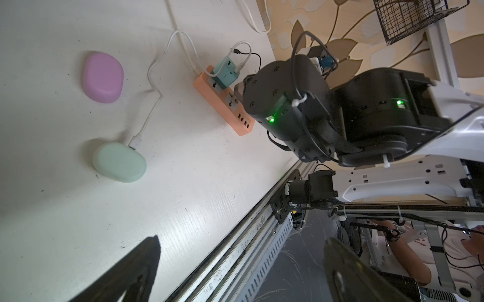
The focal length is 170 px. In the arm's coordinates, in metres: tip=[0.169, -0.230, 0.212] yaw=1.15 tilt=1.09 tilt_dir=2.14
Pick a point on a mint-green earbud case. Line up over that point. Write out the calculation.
Mint-green earbud case: pixel (119, 162)
Going straight down, the gripper lands at: (131, 231)
Error right in the picture ≈ -0.036 m
Error up in the picture ≈ 0.076 m
Picture right, in the arm's axes = (cos(yaw), sin(yaw)) = (cos(1.15), sin(1.15)) = (0.408, 0.913)
Picture up, in the arm's axes = (-sin(yaw), cos(yaw)) = (-0.913, 0.408)
Move = error right × picture right + error up × picture up = -0.036 × (0.408, 0.913) + 0.076 × (-0.913, 0.408) = (-0.084, -0.002) m
Goal = tip + move = (0.169, -0.230) + (-0.084, -0.002) = (0.085, -0.232) m
Distance to move = √((-0.084)² + (-0.002)²) = 0.084 m
Already lined up (within 0.02 m)? 0.084 ≥ 0.02, so no
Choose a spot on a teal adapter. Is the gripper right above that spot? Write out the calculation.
Teal adapter: pixel (222, 74)
Going straight down, the gripper lands at: (131, 231)
Error right in the picture ≈ 0.082 m
Error up in the picture ≈ 0.259 m
Picture right, in the arm's axes = (cos(yaw), sin(yaw)) = (cos(1.15), sin(1.15)) = (0.408, 0.913)
Picture up, in the arm's axes = (-sin(yaw), cos(yaw)) = (-0.913, 0.408)
Move = error right × picture right + error up × picture up = 0.082 × (0.408, 0.913) + 0.259 × (-0.913, 0.408) = (-0.203, 0.181) m
Goal = tip + move = (0.169, -0.230) + (-0.203, 0.181) = (-0.034, -0.049) m
Distance to move = √((-0.203)² + 0.181²) = 0.272 m
Lined up (within 0.02 m)? 0.272 ≥ 0.02, so no
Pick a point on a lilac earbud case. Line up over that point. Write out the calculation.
Lilac earbud case: pixel (102, 77)
Going straight down, the gripper lands at: (131, 231)
Error right in the picture ≈ -0.076 m
Error up in the picture ≈ 0.173 m
Picture right, in the arm's axes = (cos(yaw), sin(yaw)) = (cos(1.15), sin(1.15)) = (0.408, 0.913)
Picture up, in the arm's axes = (-sin(yaw), cos(yaw)) = (-0.913, 0.408)
Move = error right × picture right + error up × picture up = -0.076 × (0.408, 0.913) + 0.173 × (-0.913, 0.408) = (-0.189, 0.001) m
Goal = tip + move = (0.169, -0.230) + (-0.189, 0.001) = (-0.020, -0.229) m
Distance to move = √((-0.189)² + 0.001²) = 0.189 m
Already lined up (within 0.02 m)? 0.189 ≥ 0.02, so no
